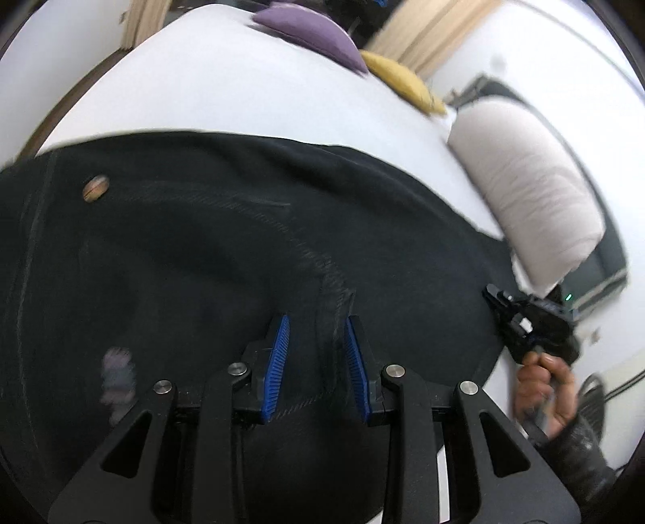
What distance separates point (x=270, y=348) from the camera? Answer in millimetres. 89
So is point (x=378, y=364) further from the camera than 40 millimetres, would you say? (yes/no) Yes
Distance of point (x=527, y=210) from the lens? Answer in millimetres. 516
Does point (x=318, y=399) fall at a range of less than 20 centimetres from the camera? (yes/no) Yes
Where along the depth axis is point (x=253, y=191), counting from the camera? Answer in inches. 5.5
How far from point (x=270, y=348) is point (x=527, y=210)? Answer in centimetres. 77.1
